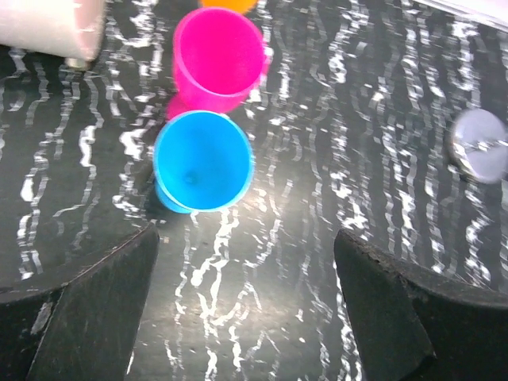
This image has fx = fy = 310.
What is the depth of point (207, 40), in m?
0.305
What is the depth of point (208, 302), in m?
0.407
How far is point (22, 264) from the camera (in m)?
0.348
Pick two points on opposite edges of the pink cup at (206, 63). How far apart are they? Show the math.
True size ≈ 8.3 cm
Endpoints: (172, 61), (266, 68)
Apparent size = √((266 - 172)² + (68 - 61)²) = 94 px
